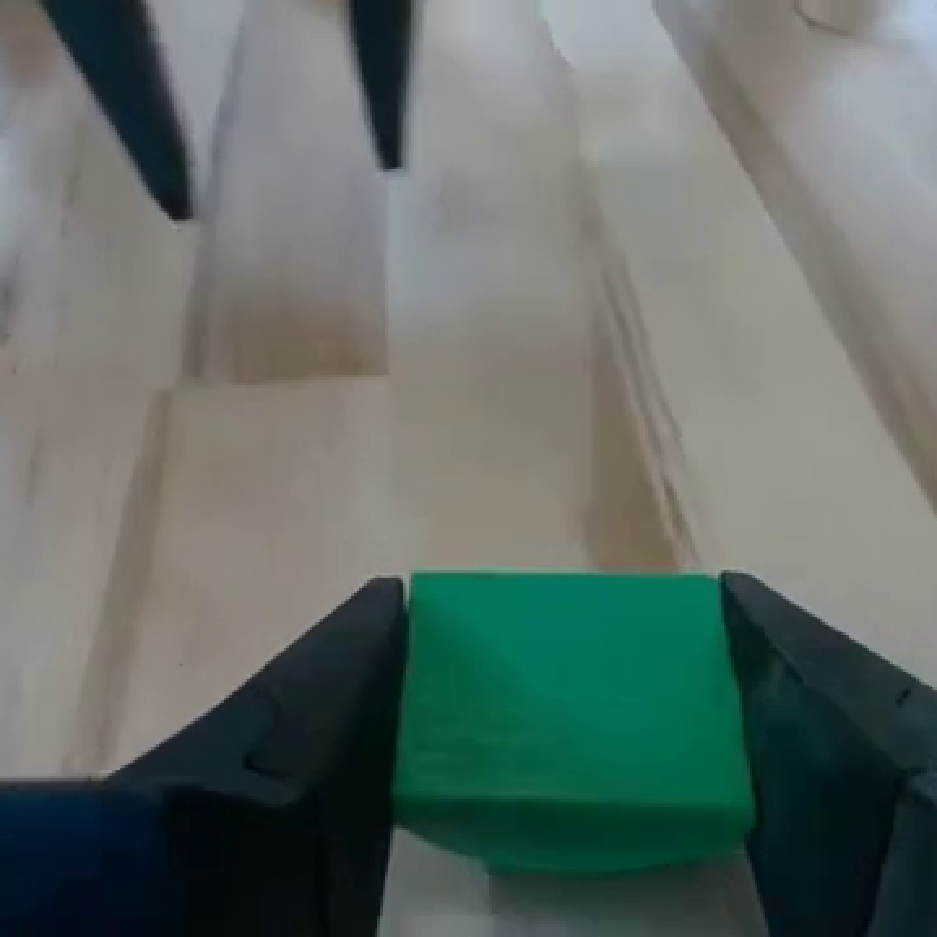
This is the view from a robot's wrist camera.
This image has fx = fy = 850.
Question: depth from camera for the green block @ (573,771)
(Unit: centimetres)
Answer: 8.6 centimetres

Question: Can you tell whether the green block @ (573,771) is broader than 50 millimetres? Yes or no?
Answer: No

